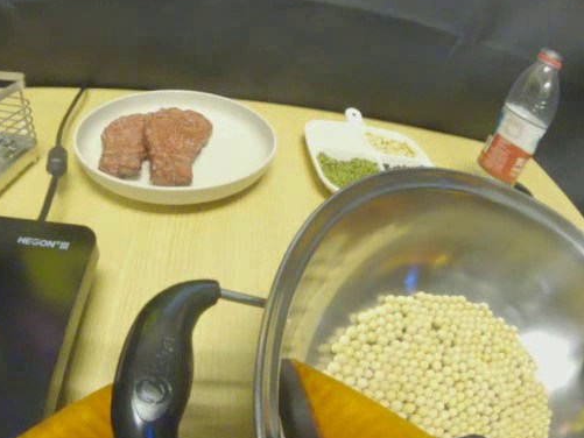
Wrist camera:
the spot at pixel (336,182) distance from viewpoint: 0.357 metres
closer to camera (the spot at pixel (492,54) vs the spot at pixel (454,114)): The spot at pixel (492,54)
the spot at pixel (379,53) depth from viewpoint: 0.465 metres
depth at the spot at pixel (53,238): 0.182 metres
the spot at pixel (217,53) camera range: 0.452 metres
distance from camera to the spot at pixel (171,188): 0.271 metres
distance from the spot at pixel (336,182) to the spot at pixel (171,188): 0.160 metres
